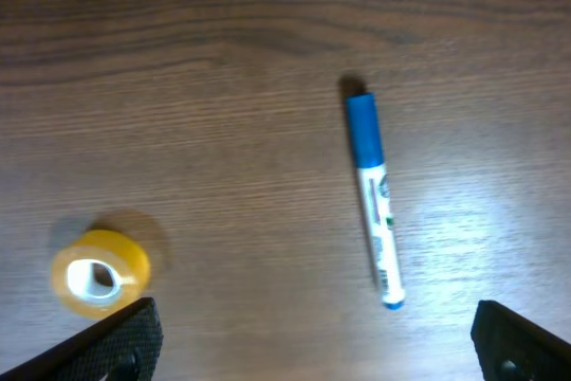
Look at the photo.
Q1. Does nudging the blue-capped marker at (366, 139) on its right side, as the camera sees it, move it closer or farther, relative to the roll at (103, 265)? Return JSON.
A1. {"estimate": "closer"}

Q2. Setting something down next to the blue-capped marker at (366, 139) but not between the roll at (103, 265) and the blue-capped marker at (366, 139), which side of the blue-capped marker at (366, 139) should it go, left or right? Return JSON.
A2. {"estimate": "right"}

